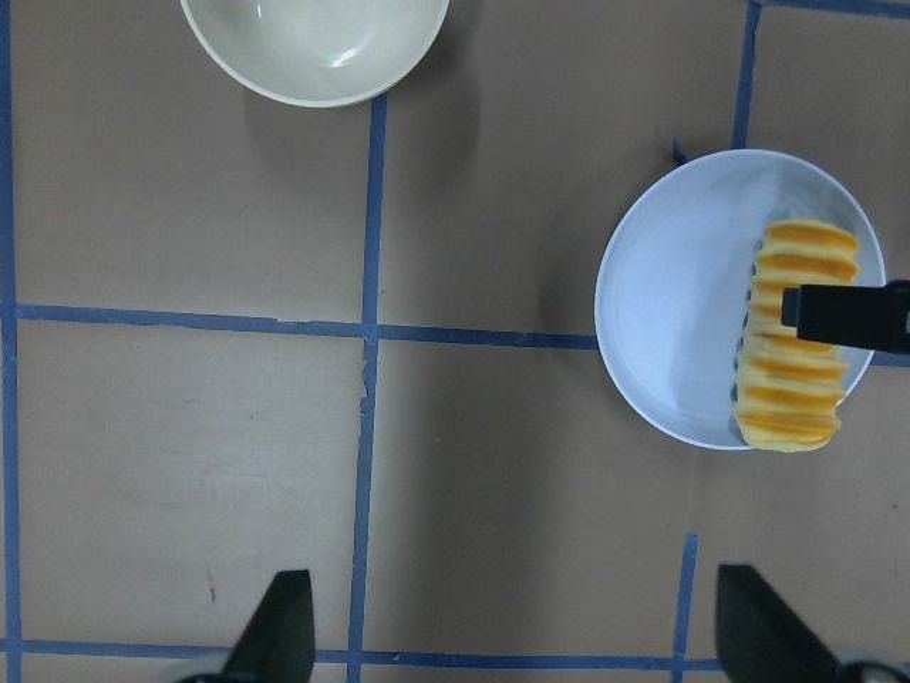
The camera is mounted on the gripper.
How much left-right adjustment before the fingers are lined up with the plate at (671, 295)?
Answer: Right: 13.5 centimetres
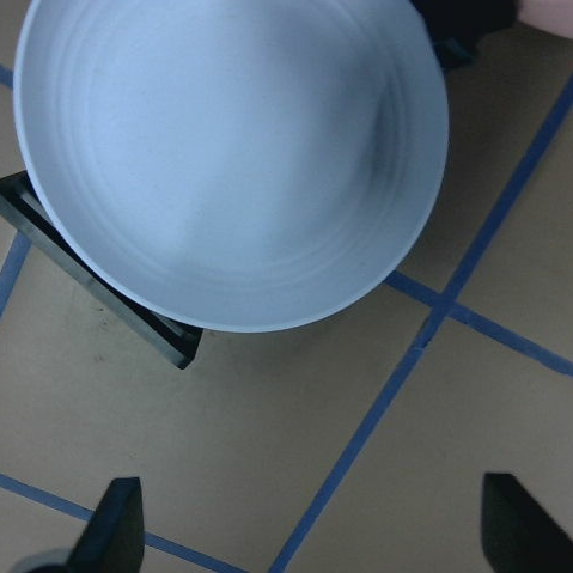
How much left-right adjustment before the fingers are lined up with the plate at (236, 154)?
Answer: Left: 2.7 centimetres
